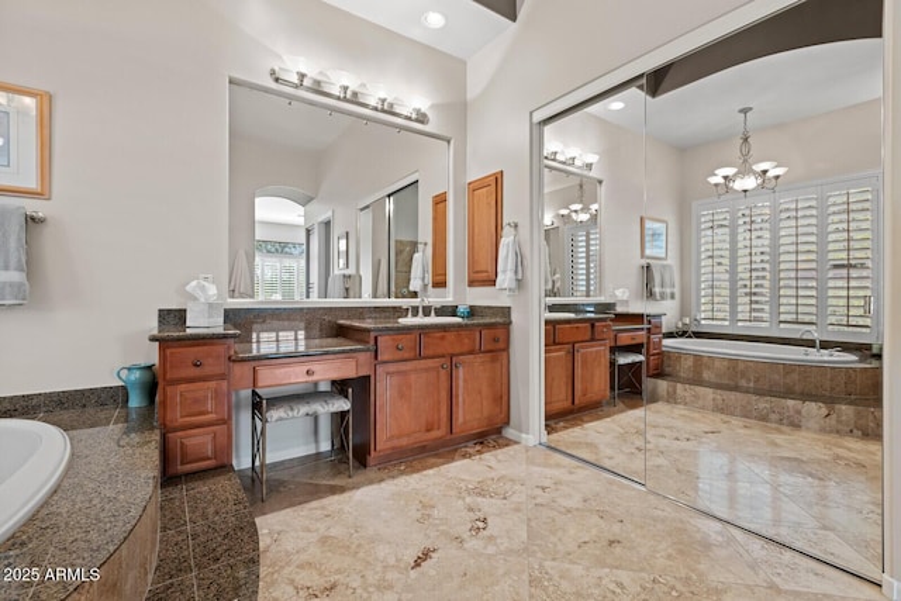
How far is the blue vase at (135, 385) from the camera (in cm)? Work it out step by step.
Edges: (135, 363), (135, 408)
True span ~ 23.5 cm
Span in the image = 408 - 363 = 45 px
Focal length ~ 410 px
Depth = focal length * true span / span in the image = 410 * 23.5 / 45 = 214.1 cm
